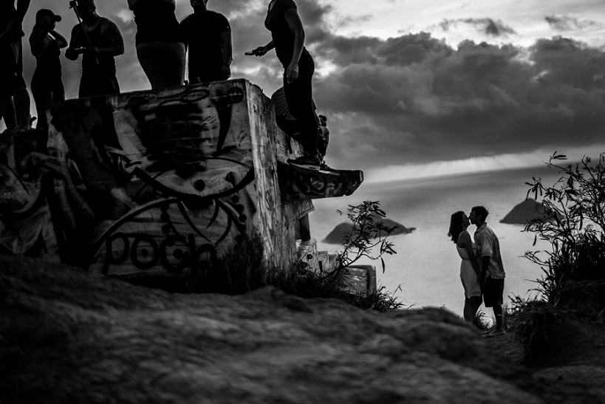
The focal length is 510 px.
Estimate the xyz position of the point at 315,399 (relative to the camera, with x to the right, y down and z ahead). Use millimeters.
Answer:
(59, 932, 2424)

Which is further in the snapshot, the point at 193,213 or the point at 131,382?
the point at 193,213

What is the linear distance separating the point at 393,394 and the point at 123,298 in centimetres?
180

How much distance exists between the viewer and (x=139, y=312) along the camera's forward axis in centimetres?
310

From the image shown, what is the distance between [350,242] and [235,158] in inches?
95.6

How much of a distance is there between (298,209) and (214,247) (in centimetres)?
322

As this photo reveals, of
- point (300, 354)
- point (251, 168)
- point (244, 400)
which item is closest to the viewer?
point (244, 400)

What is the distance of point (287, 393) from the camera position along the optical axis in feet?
7.93

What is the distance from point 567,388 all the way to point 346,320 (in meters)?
1.36

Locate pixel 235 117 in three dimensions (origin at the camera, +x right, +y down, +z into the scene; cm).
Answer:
(-78, -98, 597)

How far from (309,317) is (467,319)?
468 centimetres

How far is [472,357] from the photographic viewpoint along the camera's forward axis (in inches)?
119

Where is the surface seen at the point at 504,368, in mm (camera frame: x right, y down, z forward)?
(1167, 962, 2980)

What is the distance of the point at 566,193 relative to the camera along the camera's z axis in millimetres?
6980

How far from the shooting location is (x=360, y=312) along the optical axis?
345cm

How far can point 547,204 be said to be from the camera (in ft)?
23.6

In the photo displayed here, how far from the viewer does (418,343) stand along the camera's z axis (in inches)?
120

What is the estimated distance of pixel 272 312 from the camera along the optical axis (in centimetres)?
337

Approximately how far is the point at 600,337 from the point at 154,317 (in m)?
4.39

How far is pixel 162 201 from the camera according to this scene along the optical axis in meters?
6.11

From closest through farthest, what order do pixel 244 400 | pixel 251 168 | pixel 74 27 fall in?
1. pixel 244 400
2. pixel 251 168
3. pixel 74 27

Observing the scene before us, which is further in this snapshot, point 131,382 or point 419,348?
point 419,348

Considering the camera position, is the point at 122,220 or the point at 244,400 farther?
the point at 122,220
